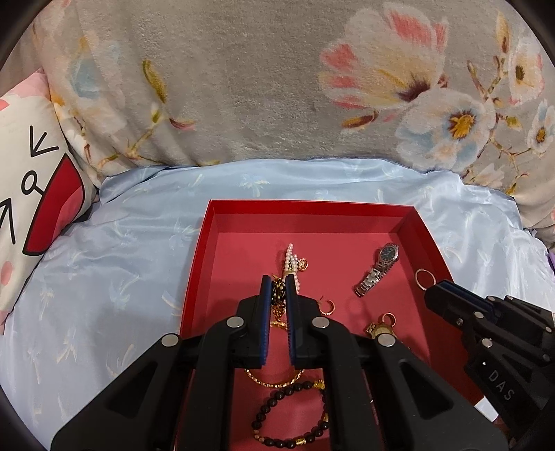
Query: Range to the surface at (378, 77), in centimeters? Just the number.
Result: 20.6
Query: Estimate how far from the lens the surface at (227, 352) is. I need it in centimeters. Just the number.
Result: 6.3
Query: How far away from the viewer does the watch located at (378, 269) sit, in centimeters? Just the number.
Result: 21.3
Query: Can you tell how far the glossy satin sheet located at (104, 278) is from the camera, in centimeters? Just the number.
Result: 18.2
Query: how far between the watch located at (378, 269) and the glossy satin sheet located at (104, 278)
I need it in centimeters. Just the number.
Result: 31.4
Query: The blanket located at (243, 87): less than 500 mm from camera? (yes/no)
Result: yes
